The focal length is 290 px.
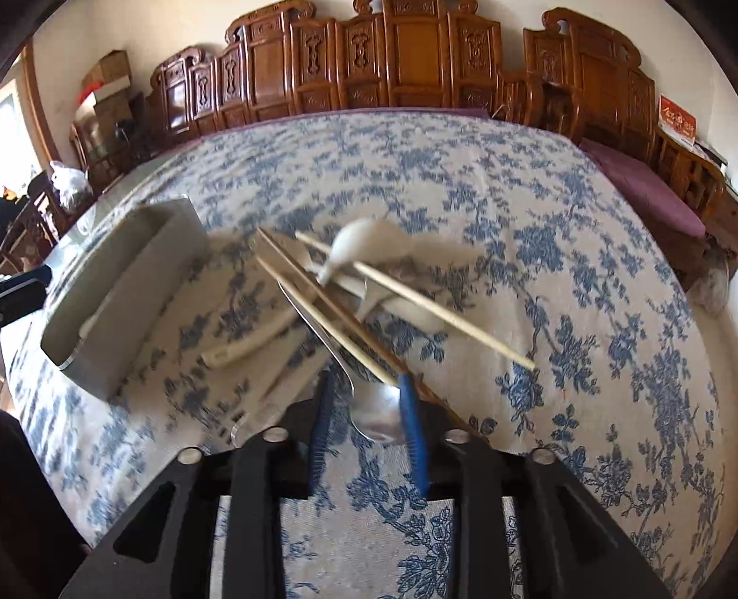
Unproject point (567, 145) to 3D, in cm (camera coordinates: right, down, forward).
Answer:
(40.2, -31.8, 41.8)

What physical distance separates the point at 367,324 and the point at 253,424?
0.304 ft

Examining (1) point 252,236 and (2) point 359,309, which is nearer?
(2) point 359,309

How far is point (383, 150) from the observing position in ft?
1.243

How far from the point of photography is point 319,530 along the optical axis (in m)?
0.103

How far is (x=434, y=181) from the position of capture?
300 millimetres

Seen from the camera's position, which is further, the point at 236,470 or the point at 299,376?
the point at 299,376

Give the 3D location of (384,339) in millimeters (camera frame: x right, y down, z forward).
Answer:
(10, 24, 173)

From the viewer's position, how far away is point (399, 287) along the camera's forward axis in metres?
0.168

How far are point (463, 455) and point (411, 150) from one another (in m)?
0.399

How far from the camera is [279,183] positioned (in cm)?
33.6

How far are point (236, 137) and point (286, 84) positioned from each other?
77.9 cm

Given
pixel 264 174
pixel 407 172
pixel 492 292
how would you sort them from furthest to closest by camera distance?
pixel 264 174
pixel 407 172
pixel 492 292

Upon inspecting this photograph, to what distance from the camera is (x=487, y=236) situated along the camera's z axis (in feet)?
0.754

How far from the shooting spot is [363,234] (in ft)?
0.626

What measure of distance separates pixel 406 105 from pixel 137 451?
1316 mm

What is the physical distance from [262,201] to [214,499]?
12.41 inches

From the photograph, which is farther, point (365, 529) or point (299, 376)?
point (299, 376)

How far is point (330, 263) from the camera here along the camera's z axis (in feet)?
0.621

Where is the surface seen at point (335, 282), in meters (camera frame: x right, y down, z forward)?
(-0.022, -0.011, 0.194)

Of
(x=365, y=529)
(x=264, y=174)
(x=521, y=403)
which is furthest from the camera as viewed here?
(x=264, y=174)

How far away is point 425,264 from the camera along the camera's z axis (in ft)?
0.699

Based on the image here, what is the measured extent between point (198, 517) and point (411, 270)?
19.5cm
